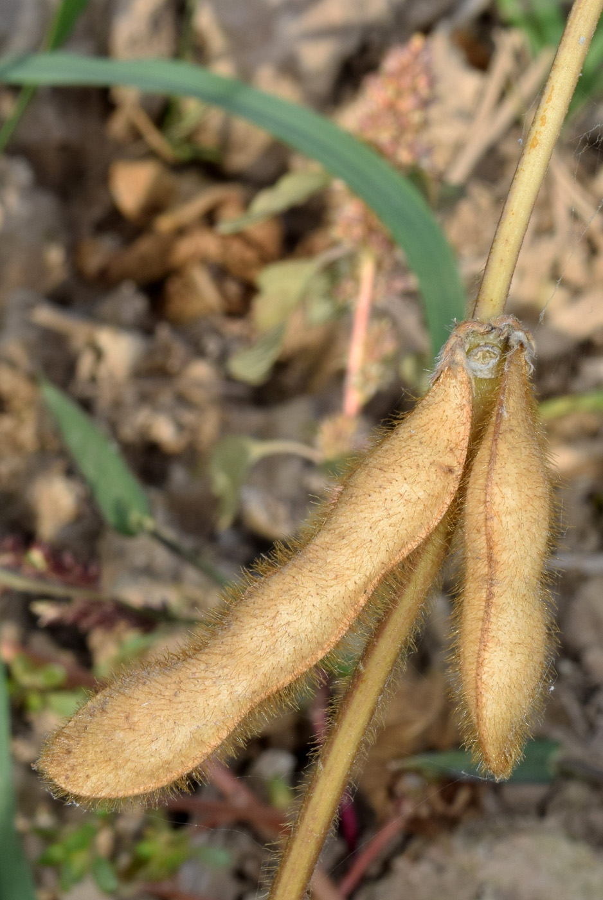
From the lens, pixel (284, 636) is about 10.1cm away.
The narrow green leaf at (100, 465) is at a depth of 17.2cm.
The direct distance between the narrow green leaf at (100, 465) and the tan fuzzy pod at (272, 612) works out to 7.6cm.
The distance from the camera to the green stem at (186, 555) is 16.5cm.
